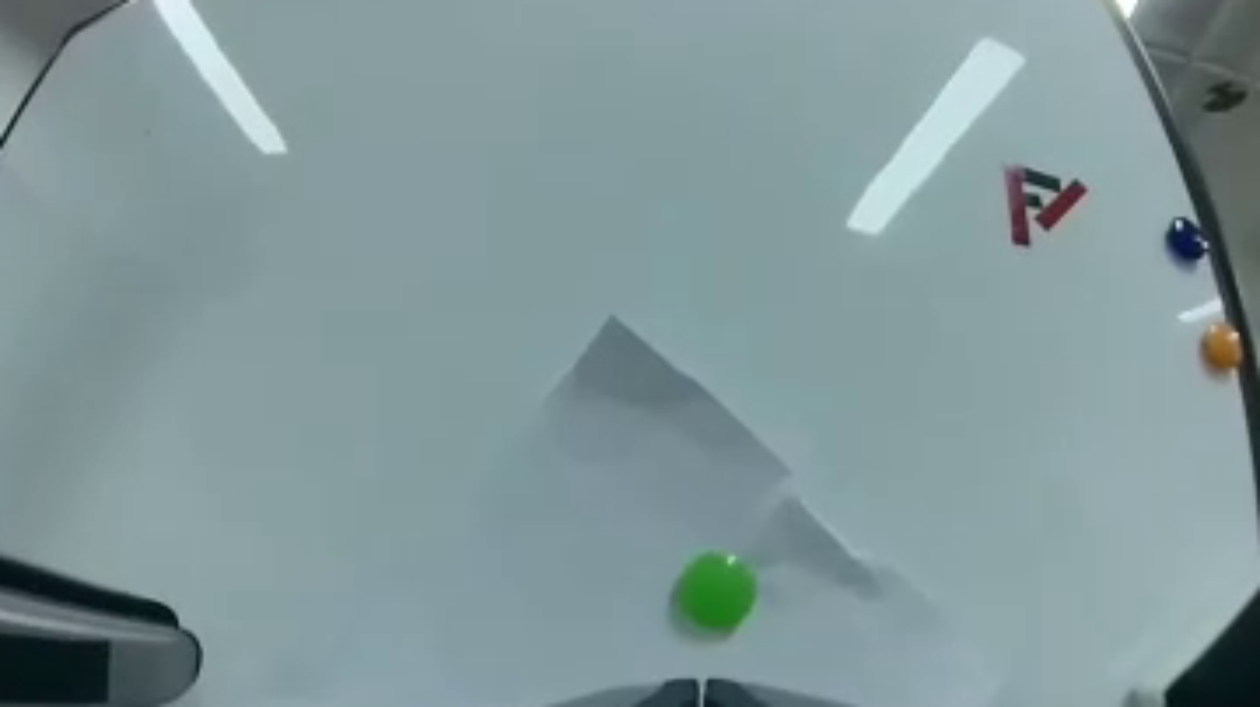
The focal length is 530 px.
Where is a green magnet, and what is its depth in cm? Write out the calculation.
Position in the image: (715, 596)
Endpoints: (697, 630), (734, 555)
Size in the image = sqrt((734 - 697)^2 + (630 - 555)^2) = 84 px
Physical size ≈ 3.3 cm
Depth = focal length * physical size / size in the image = 530 * 3.3 / 84 = 20.8 cm
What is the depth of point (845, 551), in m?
0.208
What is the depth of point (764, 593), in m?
0.204
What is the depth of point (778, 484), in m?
0.213
